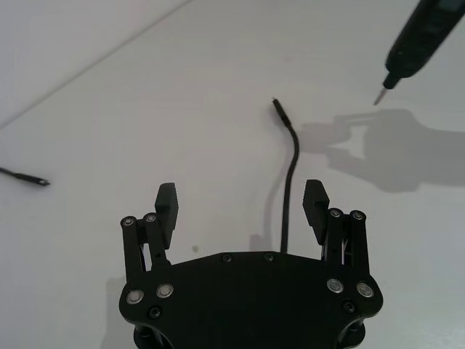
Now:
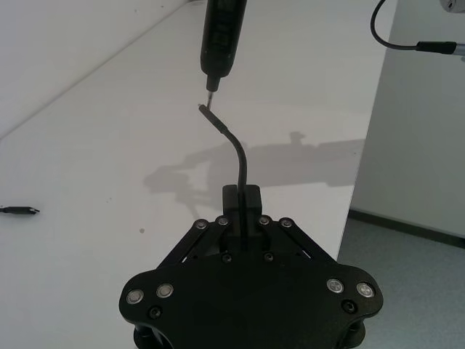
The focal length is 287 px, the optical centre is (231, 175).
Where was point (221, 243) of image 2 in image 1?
moved
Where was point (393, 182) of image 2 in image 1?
out of view
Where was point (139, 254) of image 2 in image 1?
hidden
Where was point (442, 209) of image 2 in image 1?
out of view
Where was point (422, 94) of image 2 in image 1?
out of view
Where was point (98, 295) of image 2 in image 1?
hidden
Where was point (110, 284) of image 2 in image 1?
hidden
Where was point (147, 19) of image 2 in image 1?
out of view
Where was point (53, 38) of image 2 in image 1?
out of view
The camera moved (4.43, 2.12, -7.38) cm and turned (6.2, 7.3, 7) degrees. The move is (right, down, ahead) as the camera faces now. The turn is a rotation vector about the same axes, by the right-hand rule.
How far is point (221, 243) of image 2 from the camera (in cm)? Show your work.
In image 1: it moved, so can't triangulate
Estimated depth ≈ 14.2 cm
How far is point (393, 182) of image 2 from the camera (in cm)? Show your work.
In image 1: out of view, so can't triangulate
Estimated depth ≈ 98.4 cm
